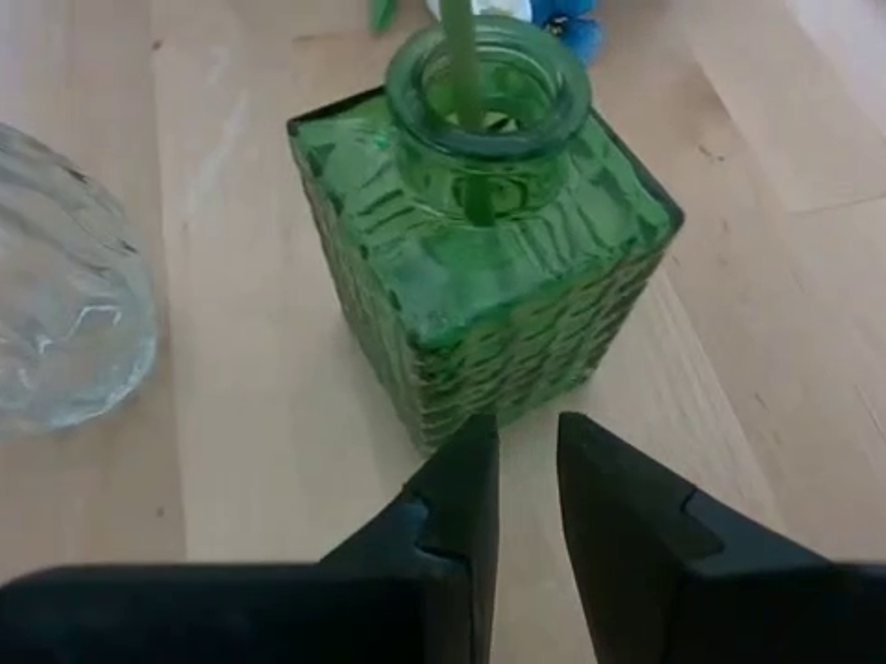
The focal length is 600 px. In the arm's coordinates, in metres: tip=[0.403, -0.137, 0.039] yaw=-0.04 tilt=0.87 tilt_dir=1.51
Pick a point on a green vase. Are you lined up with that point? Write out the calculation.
Green vase: at (487, 230)
Where the gripper would land if lowered straight down: (510, 494)
Gap right in the image ≈ -0.009 m
Gap up in the image ≈ 0.025 m
Image right, in the arm's axes = (cos(yaw), sin(yaw)) = (cos(-0.04), sin(-0.04)) = (0.999, -0.040)
Image up, in the arm's axes = (-sin(yaw), cos(yaw)) = (0.040, 0.999)
Move = gap right × image right + gap up × image up = -0.009 × (0.999, -0.040) + 0.025 × (0.040, 0.999) = (-0.008, 0.025) m
Goal = tip + move = (0.403, -0.137) + (-0.008, 0.025) = (0.395, -0.112) m
Distance to move = √((-0.008)² + 0.025²) = 0.026 m
Lined up (within 0.02 m)? 0.026 ≥ 0.02, so no
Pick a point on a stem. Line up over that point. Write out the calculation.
Stem: at (463, 65)
Where the gripper would land if lowered straight down: (510, 494)
Gap right in the image ≈ -0.013 m
Gap up in the image ≈ 0.042 m
Image right, in the arm's axes = (cos(yaw), sin(yaw)) = (cos(-0.04), sin(-0.04)) = (0.999, -0.040)
Image up, in the arm's axes = (-sin(yaw), cos(yaw)) = (0.040, 0.999)
Move = gap right × image right + gap up × image up = -0.013 × (0.999, -0.040) + 0.042 × (0.040, 0.999) = (-0.011, 0.042) m
Goal = tip + move = (0.403, -0.137) + (-0.011, 0.042) = (0.392, -0.095) m
Distance to move = √((-0.011)² + 0.042²) = 0.043 m
Lined up to begin with (within 0.02 m)? 0.043 ≥ 0.02, so no
